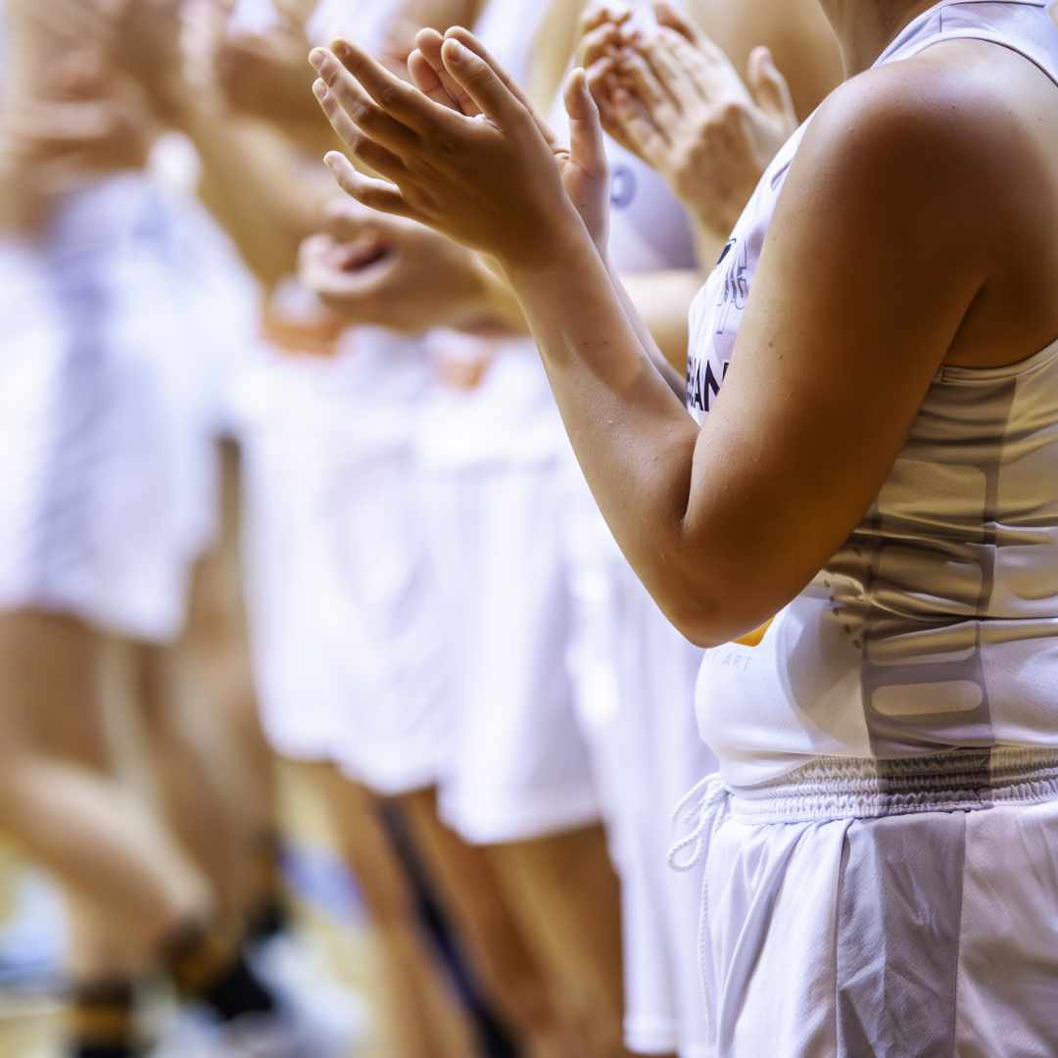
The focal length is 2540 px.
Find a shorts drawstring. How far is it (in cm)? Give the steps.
Position in the image: (698, 844)
Opposite edges: (698, 783), (709, 1034)
Apparent span = √((709 − 698)² + (1034 − 783)²) = 251 px
True span ≈ 15.0 cm
Depth = focal length × true span / apparent span = 2540 × 15.0 / 251 = 151.8 cm
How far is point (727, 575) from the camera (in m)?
1.311
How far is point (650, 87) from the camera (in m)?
1.692
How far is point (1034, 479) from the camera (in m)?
1.352
